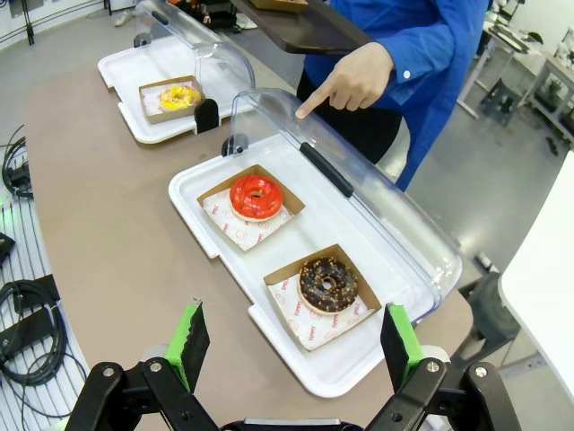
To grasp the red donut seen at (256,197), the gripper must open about 9 centimetres.
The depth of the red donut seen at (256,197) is 56 centimetres.
